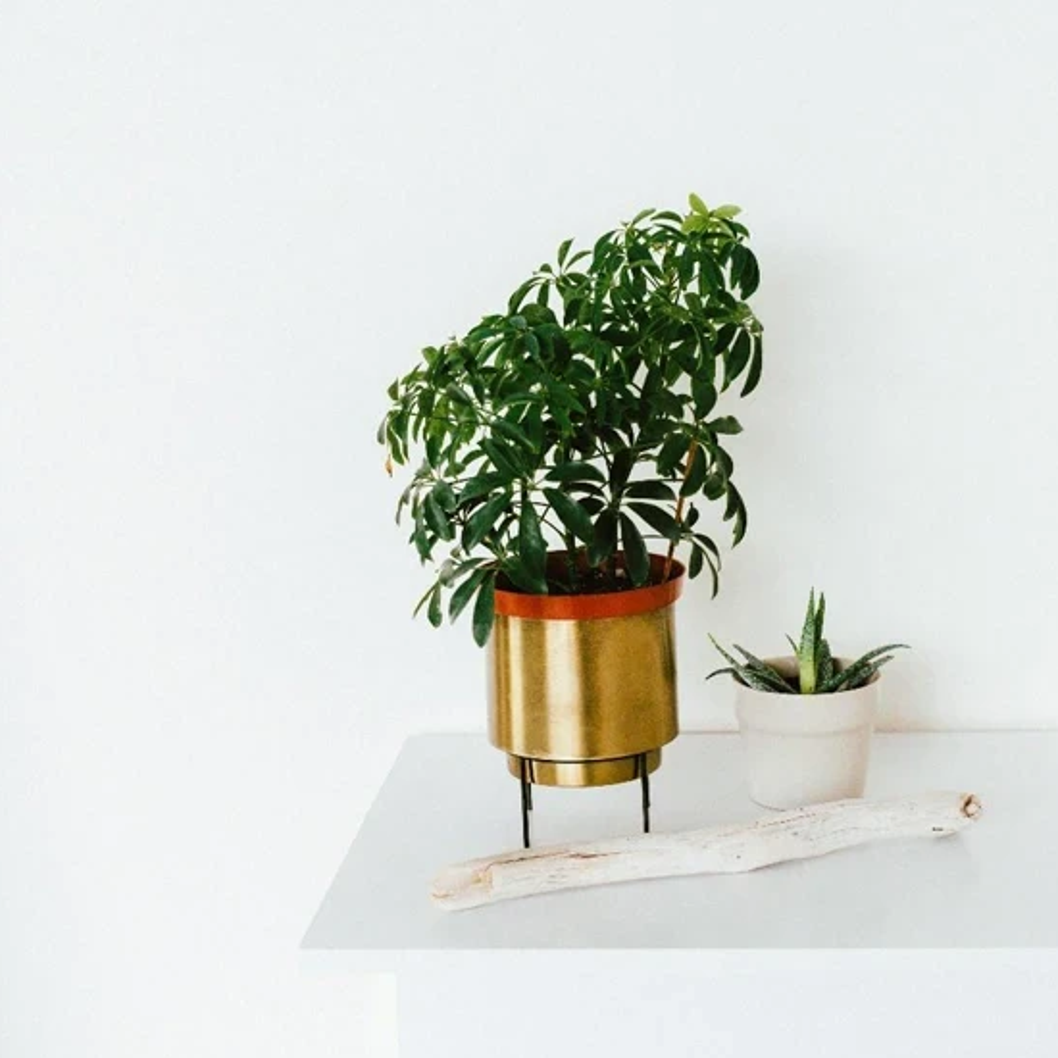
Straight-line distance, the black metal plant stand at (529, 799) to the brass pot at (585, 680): 0.4 ft.
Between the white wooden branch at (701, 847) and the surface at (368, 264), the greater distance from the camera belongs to the surface at (368, 264).
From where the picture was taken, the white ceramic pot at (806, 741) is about 6.0 ft away.
